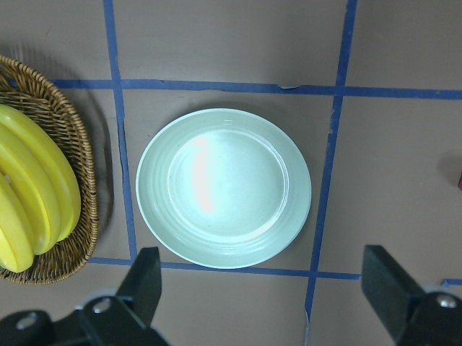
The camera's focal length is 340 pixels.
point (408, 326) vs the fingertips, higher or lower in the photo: lower
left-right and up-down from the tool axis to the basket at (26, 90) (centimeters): left: 24.4 and up: 8.3
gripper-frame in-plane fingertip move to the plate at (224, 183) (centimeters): left: 3.1 and down: 2.3
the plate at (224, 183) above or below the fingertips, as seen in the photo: above
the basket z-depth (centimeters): 36.4
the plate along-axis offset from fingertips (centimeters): 23.3
